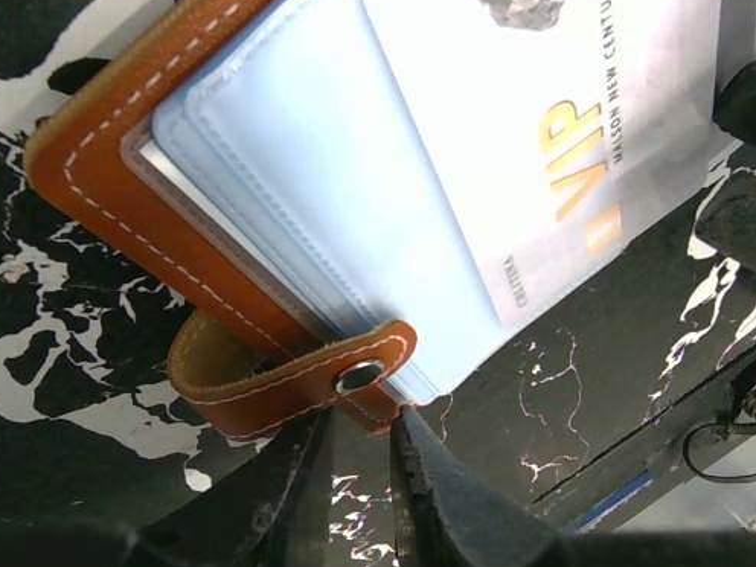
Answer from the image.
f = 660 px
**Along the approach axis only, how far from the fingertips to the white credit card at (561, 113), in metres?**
0.012 metres.

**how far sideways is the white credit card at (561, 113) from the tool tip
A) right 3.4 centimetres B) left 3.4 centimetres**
A

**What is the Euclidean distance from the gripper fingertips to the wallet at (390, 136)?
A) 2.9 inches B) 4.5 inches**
A

